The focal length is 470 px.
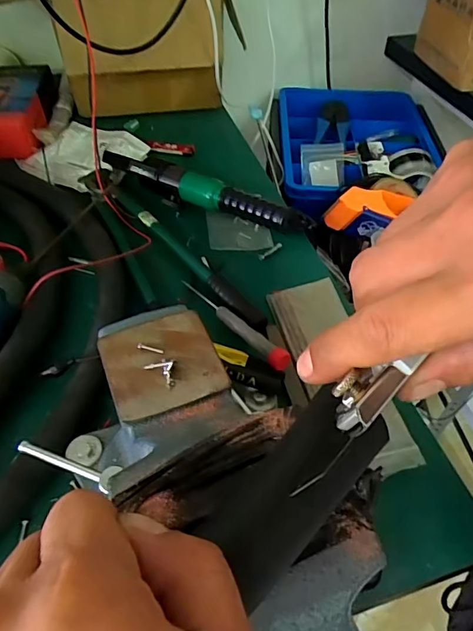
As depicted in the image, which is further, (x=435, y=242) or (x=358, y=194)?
(x=358, y=194)

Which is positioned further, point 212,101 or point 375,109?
point 375,109

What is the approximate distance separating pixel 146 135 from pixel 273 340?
479mm

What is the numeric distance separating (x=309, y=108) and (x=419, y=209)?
3.104 ft

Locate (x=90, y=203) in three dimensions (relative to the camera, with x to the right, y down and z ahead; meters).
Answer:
(-0.191, -0.147, 0.618)

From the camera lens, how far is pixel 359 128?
997mm

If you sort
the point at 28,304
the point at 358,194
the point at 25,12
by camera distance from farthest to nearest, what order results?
the point at 25,12 → the point at 358,194 → the point at 28,304

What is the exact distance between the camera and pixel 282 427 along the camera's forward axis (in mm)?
219

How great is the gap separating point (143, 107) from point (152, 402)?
0.653 m

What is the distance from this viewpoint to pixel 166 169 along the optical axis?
62.5 centimetres

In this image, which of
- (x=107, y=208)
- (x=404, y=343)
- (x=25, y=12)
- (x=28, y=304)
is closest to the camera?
(x=404, y=343)

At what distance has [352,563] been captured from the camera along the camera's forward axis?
0.186 metres

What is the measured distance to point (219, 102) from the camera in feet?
2.694

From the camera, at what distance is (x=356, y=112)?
105.1 centimetres

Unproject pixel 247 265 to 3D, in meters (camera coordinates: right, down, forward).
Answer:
(0.013, -0.061, 0.575)

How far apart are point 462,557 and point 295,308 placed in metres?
0.269

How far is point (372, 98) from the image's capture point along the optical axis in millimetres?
1046

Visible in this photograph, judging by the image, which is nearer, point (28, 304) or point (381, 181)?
point (28, 304)

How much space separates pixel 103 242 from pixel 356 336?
1.573ft

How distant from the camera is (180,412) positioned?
0.989 ft

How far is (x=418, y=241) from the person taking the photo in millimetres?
158

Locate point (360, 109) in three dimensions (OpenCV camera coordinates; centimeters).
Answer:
(27.7, -45.9, 104.9)

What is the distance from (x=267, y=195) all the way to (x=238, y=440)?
57.4 cm
